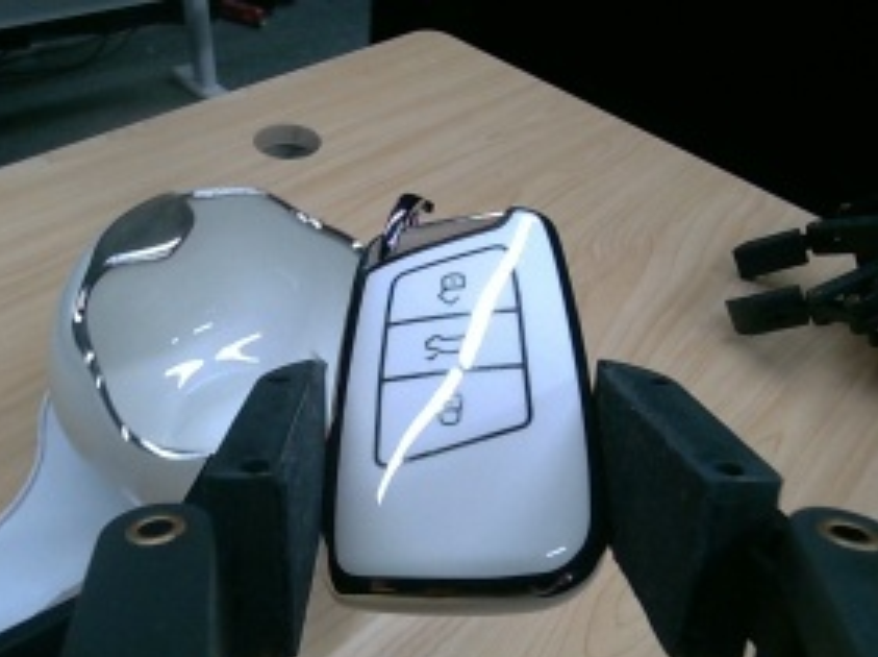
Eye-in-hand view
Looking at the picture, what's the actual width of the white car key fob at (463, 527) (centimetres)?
4.3 cm
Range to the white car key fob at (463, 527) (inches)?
3.7 in
